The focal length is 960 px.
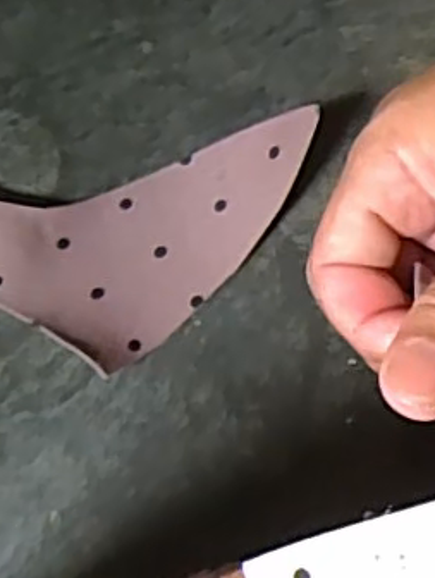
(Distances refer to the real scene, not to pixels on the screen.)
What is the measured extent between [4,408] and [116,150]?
116 millimetres

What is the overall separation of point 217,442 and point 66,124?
0.495 ft

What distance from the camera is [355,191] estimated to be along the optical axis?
0.862 feet

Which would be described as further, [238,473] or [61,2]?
[61,2]

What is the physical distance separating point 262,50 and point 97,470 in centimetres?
19.1

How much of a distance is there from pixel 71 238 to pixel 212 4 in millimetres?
125

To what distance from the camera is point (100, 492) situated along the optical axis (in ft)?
1.18

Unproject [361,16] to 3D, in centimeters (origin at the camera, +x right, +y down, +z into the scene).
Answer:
(6.3, -11.8, 41.7)

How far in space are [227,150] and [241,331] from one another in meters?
0.07

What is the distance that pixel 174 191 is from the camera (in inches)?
15.56

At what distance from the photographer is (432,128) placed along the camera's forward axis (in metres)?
0.25

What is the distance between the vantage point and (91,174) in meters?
0.40

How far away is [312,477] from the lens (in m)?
0.35

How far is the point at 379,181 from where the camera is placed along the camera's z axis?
0.26 metres

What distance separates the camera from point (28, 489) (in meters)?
0.36

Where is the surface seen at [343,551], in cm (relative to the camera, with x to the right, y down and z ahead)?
(2.4, 5.1, 18.3)

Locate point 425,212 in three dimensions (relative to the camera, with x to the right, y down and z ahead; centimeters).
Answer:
(5.9, -2.1, 26.6)

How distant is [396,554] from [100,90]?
282 millimetres

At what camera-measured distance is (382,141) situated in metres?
0.26
